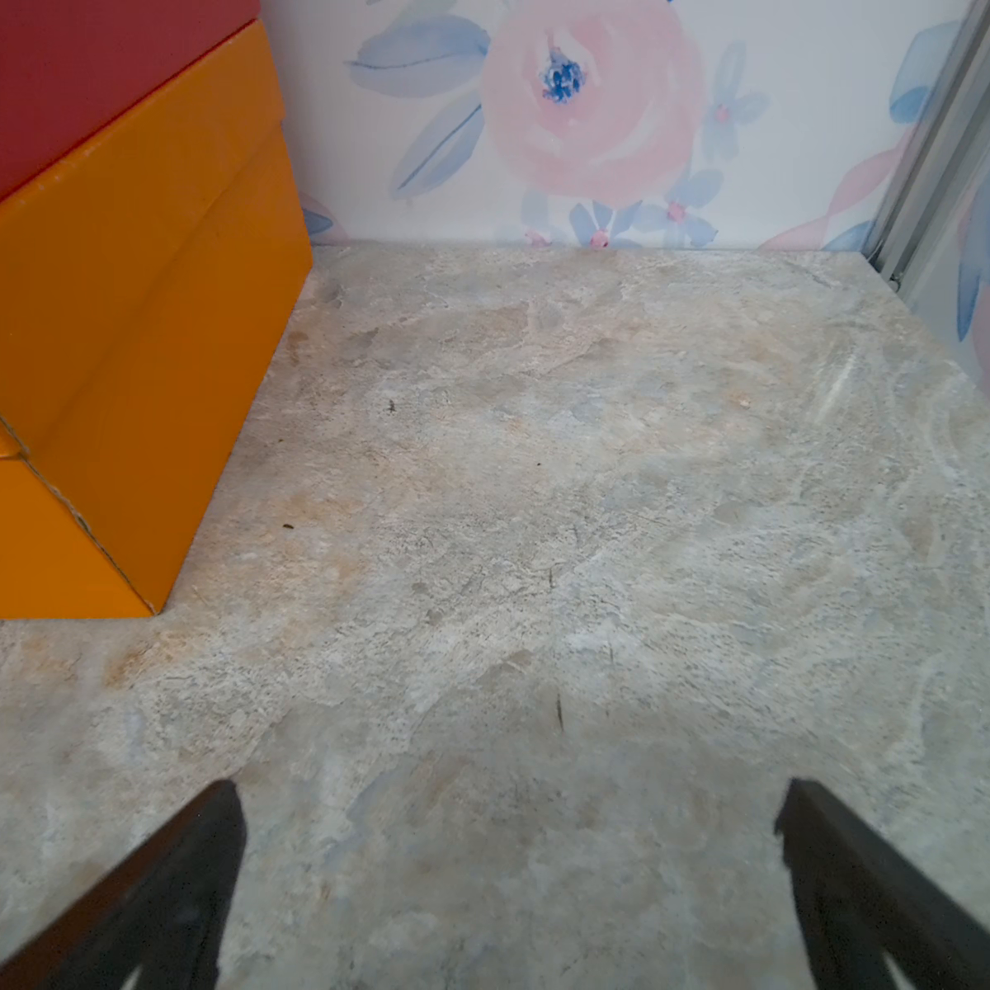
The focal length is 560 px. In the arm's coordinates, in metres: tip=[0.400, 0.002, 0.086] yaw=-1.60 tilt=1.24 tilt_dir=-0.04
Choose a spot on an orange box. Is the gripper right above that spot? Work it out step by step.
Orange box: pixel (14, 393)
Going straight down, the gripper lands at: (522, 907)
Offset right in the image ≈ -0.127 m
Offset up in the image ≈ 0.080 m
Image right, in the arm's axes = (cos(yaw), sin(yaw)) = (cos(-1.60), sin(-1.60)) = (-0.029, -1.000)
Image up, in the arm's axes = (-sin(yaw), cos(yaw)) = (1.000, -0.029)
Move = offset right · image right + offset up · image up = -0.127 · (-0.029, -1.000) + 0.080 · (1.000, -0.029) = (0.084, 0.125) m
New position = tip + move = (0.400, 0.002) + (0.084, 0.125) = (0.484, 0.127) m
Distance to move = √(0.084² + 0.125²) = 0.151 m
Lined up (within 0.02 m)? 0.151 ≥ 0.02, so no
